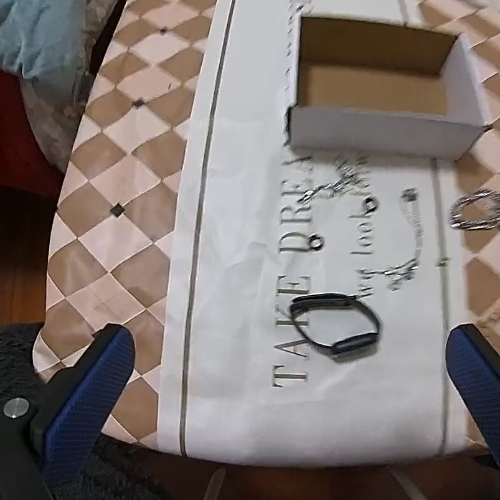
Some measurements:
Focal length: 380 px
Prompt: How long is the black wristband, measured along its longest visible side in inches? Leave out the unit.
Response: 2.9

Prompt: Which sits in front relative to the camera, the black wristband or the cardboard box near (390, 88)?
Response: black wristband

